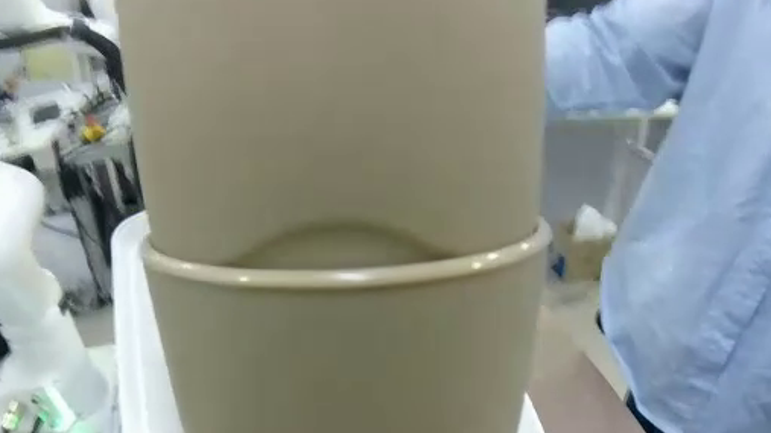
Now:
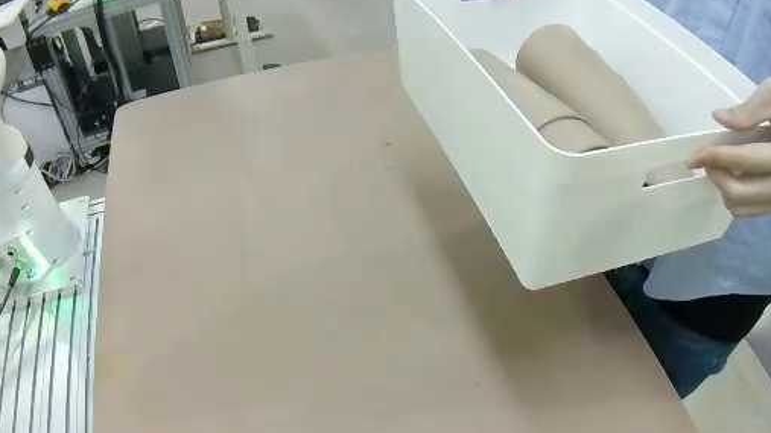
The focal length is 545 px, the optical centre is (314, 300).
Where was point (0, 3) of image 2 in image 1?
[33, 122]
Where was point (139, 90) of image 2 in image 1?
hidden
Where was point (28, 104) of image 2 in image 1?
[54, 231]
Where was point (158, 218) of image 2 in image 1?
hidden
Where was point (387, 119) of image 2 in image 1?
hidden
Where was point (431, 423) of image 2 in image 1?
out of view
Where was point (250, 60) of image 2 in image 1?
hidden
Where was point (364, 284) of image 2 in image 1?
out of view
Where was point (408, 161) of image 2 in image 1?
hidden
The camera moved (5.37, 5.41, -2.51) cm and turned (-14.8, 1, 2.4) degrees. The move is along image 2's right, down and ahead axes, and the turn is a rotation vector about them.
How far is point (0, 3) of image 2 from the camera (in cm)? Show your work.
Match in image 1: (33, 122)
Lens distortion: too large to triangulate
Estimated depth ~ 205.9 cm
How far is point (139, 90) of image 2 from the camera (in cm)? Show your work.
Match in image 1: hidden, so can't triangulate
Estimated depth ~ 257.7 cm
